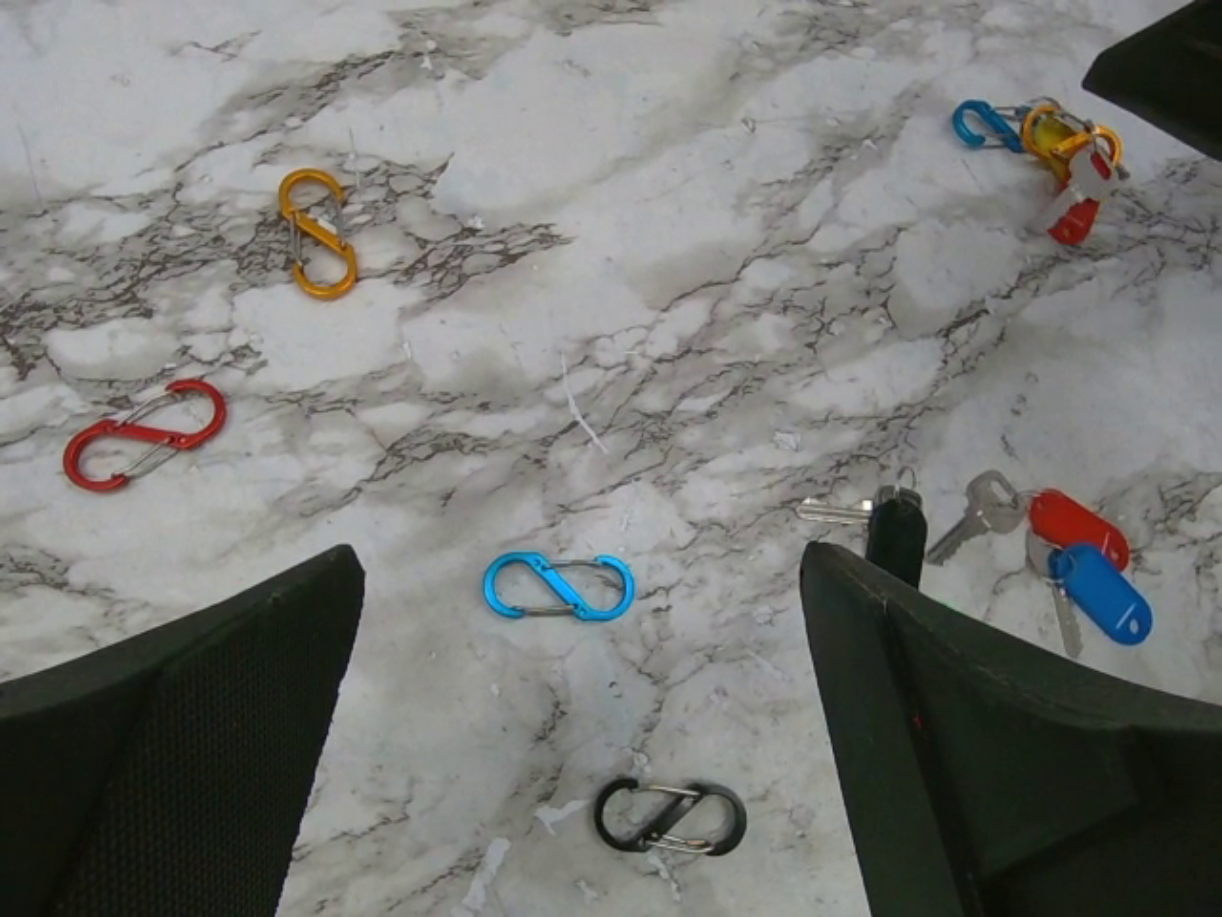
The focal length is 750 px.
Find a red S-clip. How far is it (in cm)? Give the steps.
Position in the image: (167, 440)
Edge pixels: (132, 412), (160, 464)
Apparent span = √((160 - 132)² + (464 - 412)²) = 59 px
Real span ≈ 2.0 cm
Depth = focal length × real span / apparent span = 750 × 2.0 / 59 = 25.4 cm
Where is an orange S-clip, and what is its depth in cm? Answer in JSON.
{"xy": [302, 224], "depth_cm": 27.0}
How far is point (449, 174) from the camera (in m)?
0.29
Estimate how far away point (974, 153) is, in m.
0.35
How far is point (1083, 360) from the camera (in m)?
0.33
